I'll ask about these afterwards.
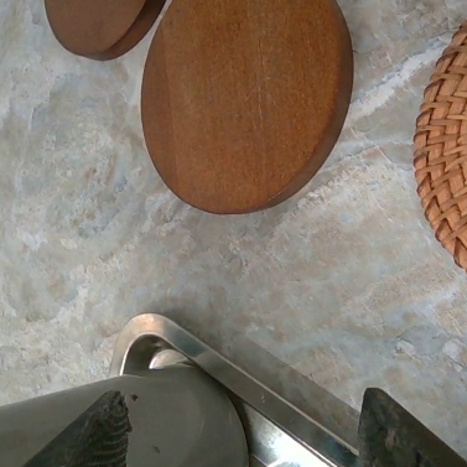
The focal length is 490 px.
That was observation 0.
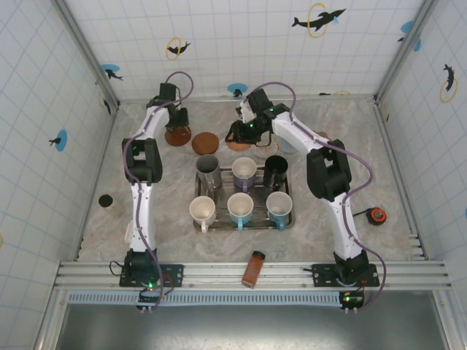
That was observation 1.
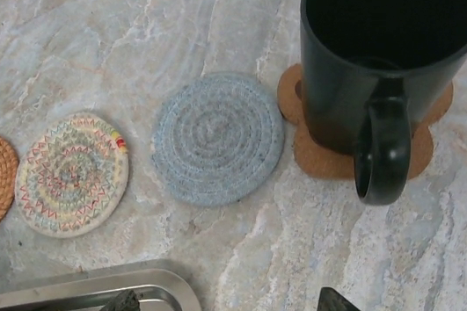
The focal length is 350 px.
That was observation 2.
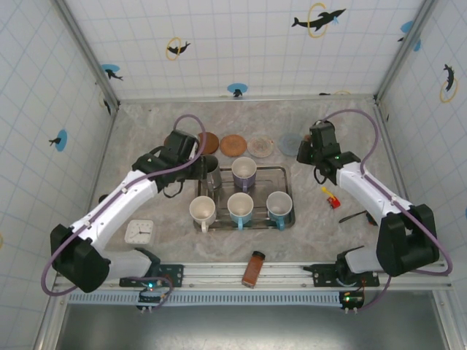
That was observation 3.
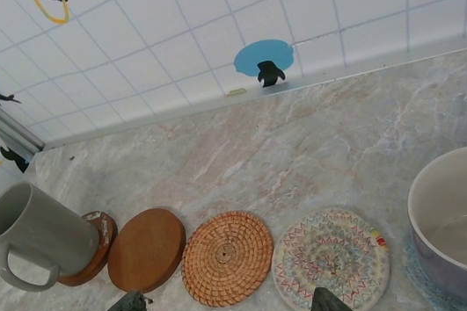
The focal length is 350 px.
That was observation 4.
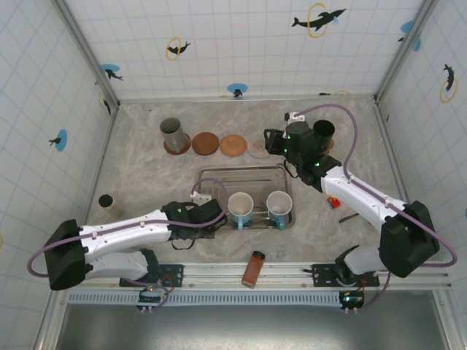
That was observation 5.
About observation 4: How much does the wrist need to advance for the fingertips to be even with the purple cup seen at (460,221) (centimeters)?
16.4cm

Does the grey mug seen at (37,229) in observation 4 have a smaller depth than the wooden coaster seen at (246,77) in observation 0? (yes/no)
No

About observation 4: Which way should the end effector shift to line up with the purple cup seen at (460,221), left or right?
Right

